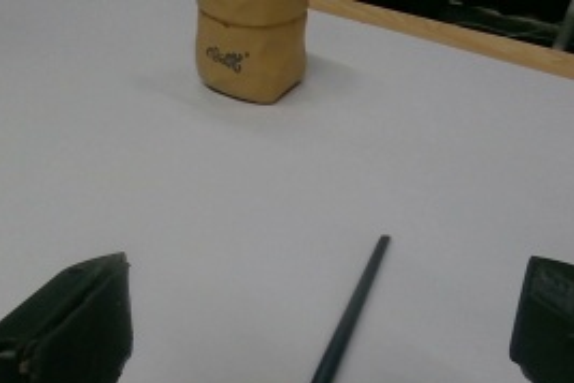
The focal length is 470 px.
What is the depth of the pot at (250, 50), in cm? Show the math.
Real size ≈ 8.0 cm
Edge pixels: (196, 52), (304, 52)
Size in the image = 304 - 196 = 108 px
Distance = focal length * real size / size in the image = 470 * 8.0 / 108 = 34.8 cm
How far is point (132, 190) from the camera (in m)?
0.29
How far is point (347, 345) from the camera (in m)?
0.21
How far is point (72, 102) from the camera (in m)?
0.36
